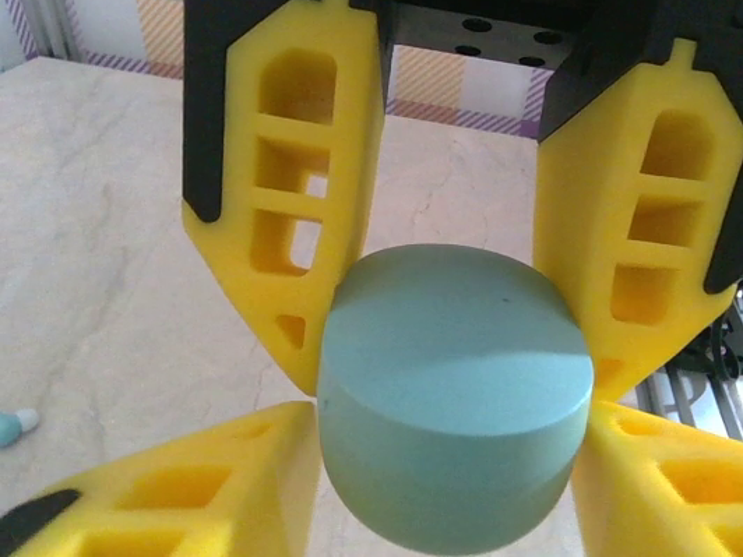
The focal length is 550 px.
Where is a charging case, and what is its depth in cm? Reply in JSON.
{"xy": [447, 404], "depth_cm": 6.7}
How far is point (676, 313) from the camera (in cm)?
8.7
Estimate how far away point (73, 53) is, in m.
0.752
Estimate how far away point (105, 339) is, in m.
0.354
